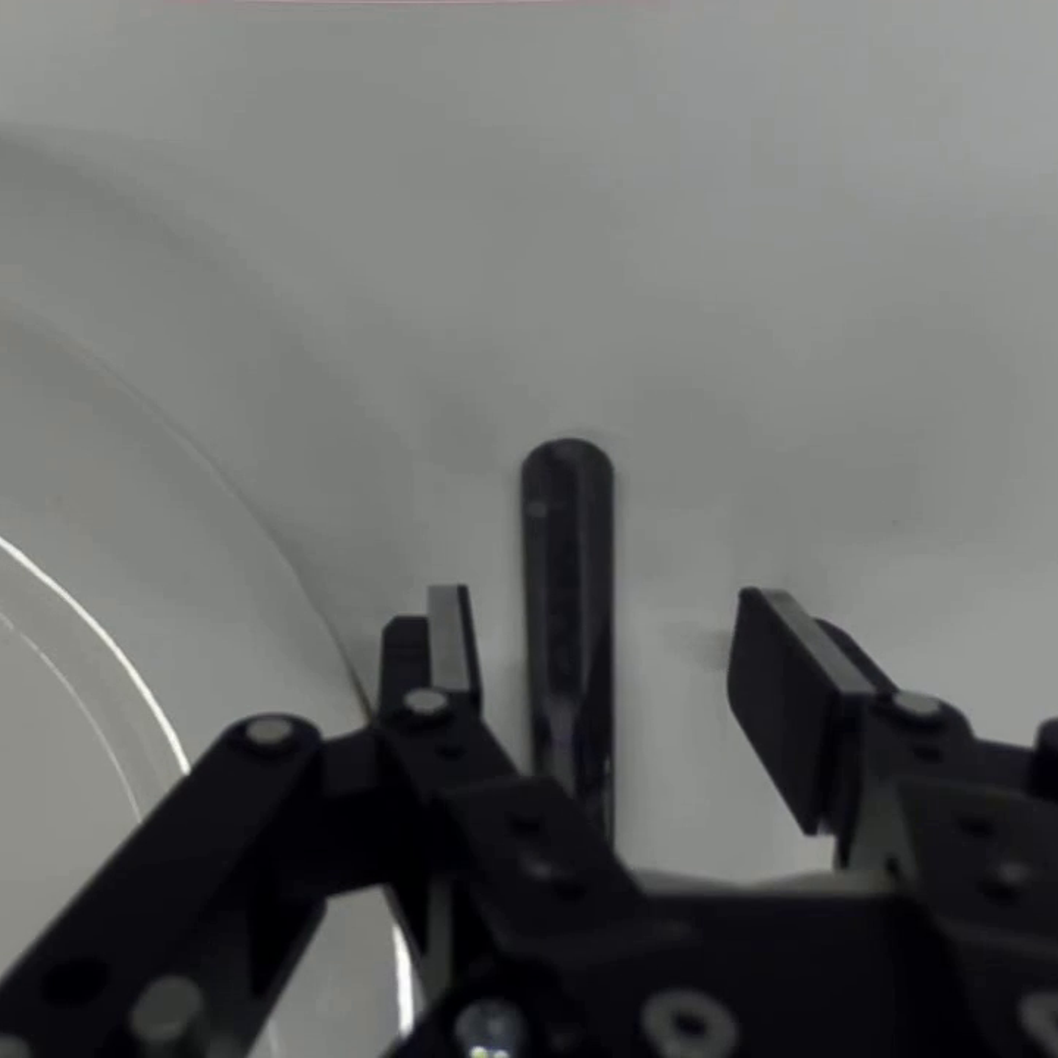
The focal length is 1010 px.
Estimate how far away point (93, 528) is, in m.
0.176
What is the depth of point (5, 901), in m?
0.178
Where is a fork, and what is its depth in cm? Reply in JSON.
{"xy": [570, 589], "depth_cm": 17.3}
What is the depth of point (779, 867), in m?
0.170
